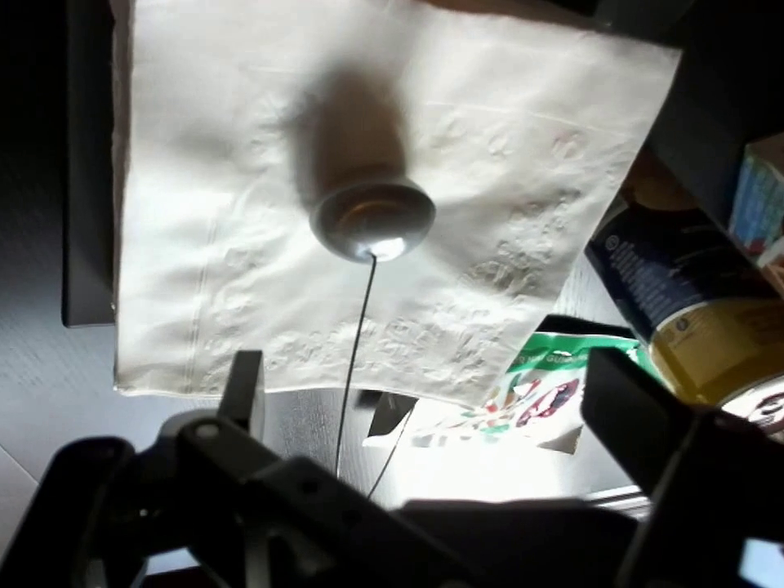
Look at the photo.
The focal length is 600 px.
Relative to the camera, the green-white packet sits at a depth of 45 cm.
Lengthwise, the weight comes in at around 4 cm.
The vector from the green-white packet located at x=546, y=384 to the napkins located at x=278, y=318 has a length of 29 cm.
